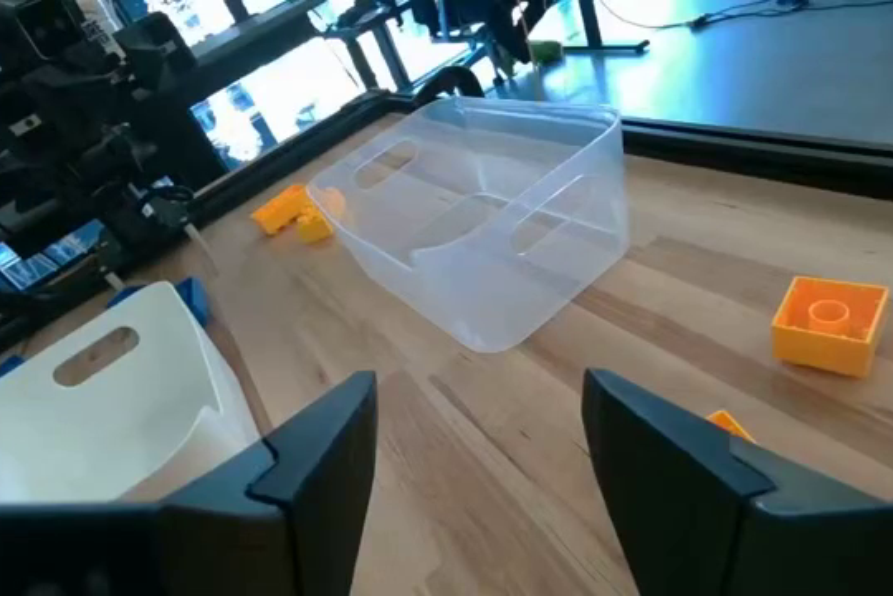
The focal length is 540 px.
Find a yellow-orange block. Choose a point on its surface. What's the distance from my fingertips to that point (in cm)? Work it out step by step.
Where the fingertips would meet: at (483, 391), depth ≈ 10.9 cm
Yellow-orange block: at (827, 325), depth ≈ 20.7 cm
Ahead = object depth - fingertip depth = 20.7 - 10.9 = 9.8 cm
Right of the fingertips ≈ 14.4 cm
Down from the fingertips ≈ -0.9 cm
Straight-line distance = √(ahead² + right² + down²) = √(9.8² + 14.4² + (-0.9)²) = 17.4 cm
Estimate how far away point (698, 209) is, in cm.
32.7
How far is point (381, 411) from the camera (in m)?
0.30
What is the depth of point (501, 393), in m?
0.28
